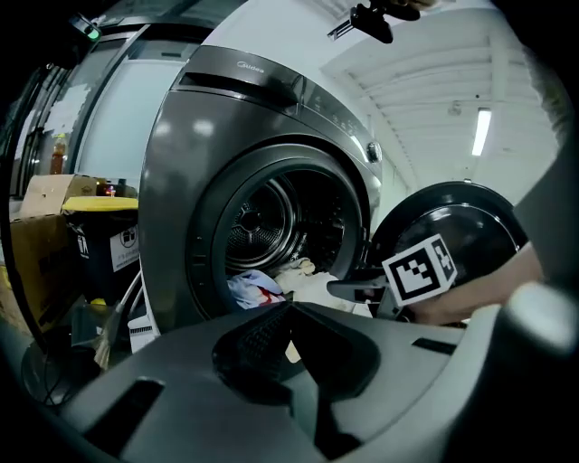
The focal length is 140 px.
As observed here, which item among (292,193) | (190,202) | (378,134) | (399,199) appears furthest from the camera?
(399,199)

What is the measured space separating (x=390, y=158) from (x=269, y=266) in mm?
3740

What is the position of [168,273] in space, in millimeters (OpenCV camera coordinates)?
(-165, 54, 150)

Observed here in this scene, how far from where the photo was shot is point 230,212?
0.187m

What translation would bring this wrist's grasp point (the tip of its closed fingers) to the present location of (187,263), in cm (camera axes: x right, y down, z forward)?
(-14.9, -1.2, 5.5)

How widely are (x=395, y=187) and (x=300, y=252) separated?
3.904 m

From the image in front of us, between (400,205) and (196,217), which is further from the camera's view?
(400,205)

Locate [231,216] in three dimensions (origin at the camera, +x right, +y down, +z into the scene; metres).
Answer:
(-0.083, -0.026, 0.190)

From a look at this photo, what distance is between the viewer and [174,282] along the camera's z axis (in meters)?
0.156

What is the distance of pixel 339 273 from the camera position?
0.440 meters

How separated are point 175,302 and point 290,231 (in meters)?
0.659

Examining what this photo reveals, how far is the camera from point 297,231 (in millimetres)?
781

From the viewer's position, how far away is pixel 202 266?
0.587 ft

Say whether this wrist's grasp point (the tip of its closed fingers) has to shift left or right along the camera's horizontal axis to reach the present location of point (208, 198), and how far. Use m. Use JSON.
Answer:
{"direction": "left", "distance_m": 0.114}

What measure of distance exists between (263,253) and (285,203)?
1.002 ft

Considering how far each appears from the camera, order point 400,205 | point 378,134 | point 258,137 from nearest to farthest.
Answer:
point 258,137
point 400,205
point 378,134

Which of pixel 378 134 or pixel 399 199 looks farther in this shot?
pixel 399 199

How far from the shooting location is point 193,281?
0.174 meters

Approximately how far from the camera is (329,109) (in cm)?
21.8

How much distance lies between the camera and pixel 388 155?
250.9cm

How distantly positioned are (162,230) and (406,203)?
0.512 meters

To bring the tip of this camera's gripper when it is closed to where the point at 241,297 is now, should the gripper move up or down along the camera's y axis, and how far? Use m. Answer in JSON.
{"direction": "down", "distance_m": 0.078}

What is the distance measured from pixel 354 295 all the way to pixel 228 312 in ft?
0.735

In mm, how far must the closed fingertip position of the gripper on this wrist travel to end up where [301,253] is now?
668

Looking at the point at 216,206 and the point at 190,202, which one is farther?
the point at 216,206

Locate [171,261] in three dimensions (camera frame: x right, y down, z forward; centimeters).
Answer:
(-15.8, 3.7, 15.0)

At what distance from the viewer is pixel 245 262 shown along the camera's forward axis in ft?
2.273
